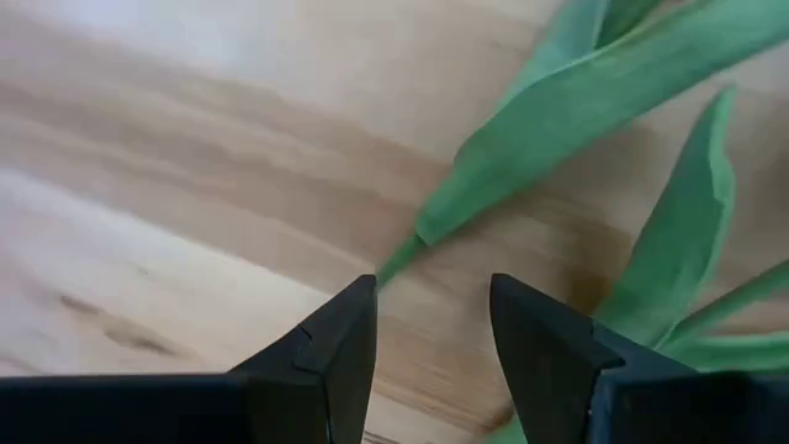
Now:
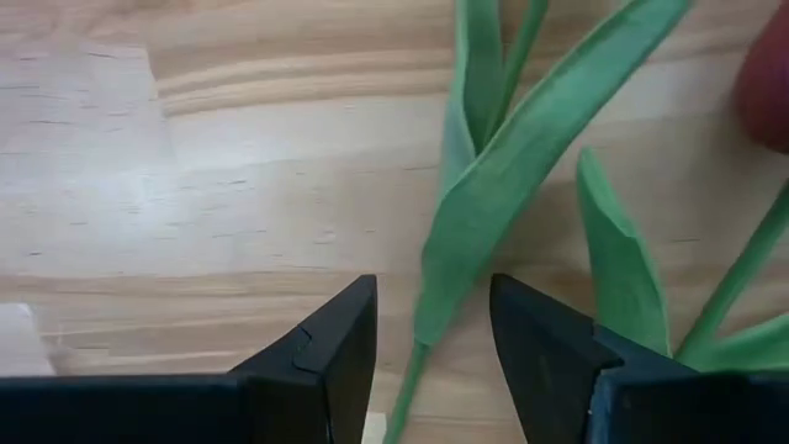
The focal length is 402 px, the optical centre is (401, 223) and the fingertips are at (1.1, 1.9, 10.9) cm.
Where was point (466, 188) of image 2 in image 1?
[566, 80]
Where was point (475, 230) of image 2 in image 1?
[548, 134]
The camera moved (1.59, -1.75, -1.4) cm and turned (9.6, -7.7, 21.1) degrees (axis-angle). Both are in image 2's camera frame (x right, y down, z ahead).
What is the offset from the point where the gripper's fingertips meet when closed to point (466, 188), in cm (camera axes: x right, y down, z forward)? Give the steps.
Same point in image 1: (566, 80)
Lens distortion: small
Without the rotation = (566, 80) rotated by (-9.6, 7.7, -21.1) degrees = (568, 87)
Disparity in x = 568 − 466 = 102 px
Pixels from centre = 568 − 401 = 167 px
Depth = (focal length × move right − pixels from centre × move ahead) / disparity = (402 × 1.59 − 167 × (-1.4)) / 102 = (639.18 − (-233.8)) / 102 = 872.98 / 102 = 8.6 cm
Right of the camera = (x − centre x) × depth / focal length = (466 − 401) × 8.6 / 402 = 1.4 cm
Down from the camera = (y − centre y) × depth / focal length = (188 − 223) × 8.6 / 402 = -0.7 cm
Offset = (right, down, depth) − fingertips = (1.4, -0.7, 8.6) − (1.1, 1.9, 10.9) = (0.3, -2.6, -2.3) cm
Would closing now pinch that exact spot? no
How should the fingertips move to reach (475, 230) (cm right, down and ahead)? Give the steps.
Same point in image 1: (548, 134)
Lens distortion: small
Without the rotation = (548, 134) rotated by (-9.6, 7.7, -21.1) degrees = (574, 141)
Disparity in x = 574 − 475 = 99 px
Pixels from centre = 574 − 401 = 173 px
Depth = (focal length × move right − pixels from centre × move ahead) / disparity = (402 × 1.59 − 173 × (-1.4)) / 99 = (639.18 − (-242.2)) / 99 = 881.38 / 99 = 8.9 cm
Right of the camera = (x − centre x) × depth / focal length = (475 − 401) × 8.9 / 402 = 1.6 cm
Down from the camera = (y − centre y) × depth / focal length = (230 − 223) × 8.9 / 402 = 0.2 cm
Offset = (right, down, depth) − fingertips = (1.6, 0.2, 8.9) − (1.1, 1.9, 10.9) = (0.5, -1.7, -2.0) cm
Would closing now pinch that exact spot? no
